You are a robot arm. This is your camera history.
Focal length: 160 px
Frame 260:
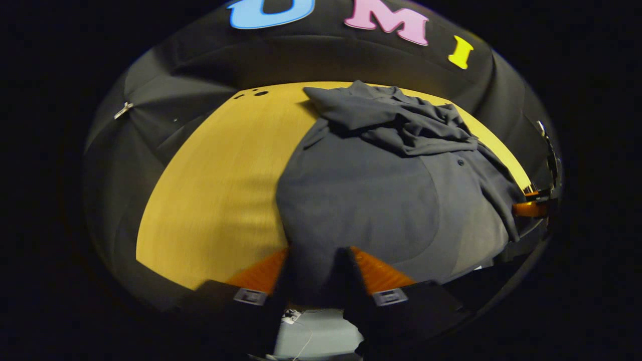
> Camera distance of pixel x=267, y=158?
229 mm
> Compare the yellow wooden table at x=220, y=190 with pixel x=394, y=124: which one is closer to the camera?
The yellow wooden table at x=220, y=190
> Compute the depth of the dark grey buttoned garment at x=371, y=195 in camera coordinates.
183 mm
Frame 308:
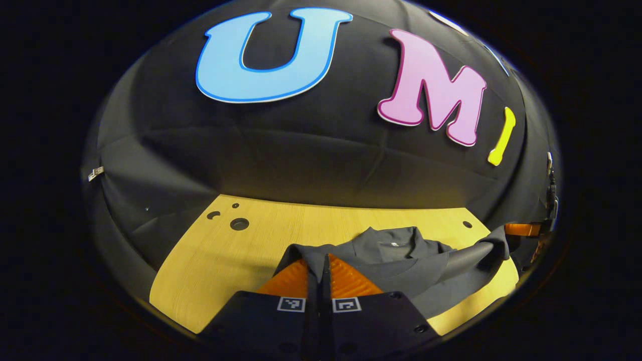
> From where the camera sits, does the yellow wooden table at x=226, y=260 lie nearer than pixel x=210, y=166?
Yes
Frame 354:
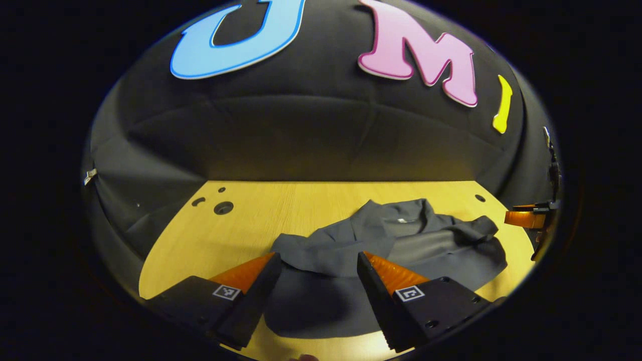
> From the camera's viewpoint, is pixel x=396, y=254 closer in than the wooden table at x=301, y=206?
Yes
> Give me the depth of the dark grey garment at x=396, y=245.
258 mm
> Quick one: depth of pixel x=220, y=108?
253 mm
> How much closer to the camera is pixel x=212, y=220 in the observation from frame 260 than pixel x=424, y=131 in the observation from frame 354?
156 mm
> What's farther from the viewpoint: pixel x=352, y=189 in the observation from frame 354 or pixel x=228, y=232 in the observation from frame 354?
Pixel x=352, y=189 in the observation from frame 354
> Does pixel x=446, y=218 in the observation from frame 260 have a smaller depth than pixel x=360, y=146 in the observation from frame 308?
Yes
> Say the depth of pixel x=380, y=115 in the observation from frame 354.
291 mm
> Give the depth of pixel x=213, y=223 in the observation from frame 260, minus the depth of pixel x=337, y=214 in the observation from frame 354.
-195 mm
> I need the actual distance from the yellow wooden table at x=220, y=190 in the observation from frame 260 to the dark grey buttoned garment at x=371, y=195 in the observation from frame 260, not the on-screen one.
196 mm
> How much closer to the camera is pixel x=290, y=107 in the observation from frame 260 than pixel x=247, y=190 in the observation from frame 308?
104 mm
